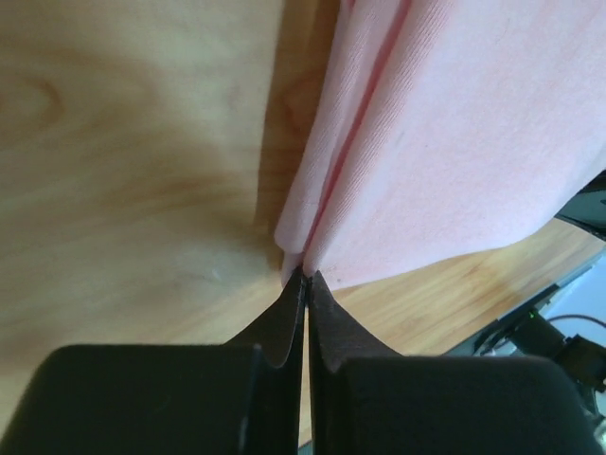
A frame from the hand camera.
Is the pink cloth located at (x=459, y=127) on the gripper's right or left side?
right
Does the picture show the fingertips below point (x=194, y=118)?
yes
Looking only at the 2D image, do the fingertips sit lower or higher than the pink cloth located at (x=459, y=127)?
lower
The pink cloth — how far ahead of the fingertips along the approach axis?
~0.044 meters
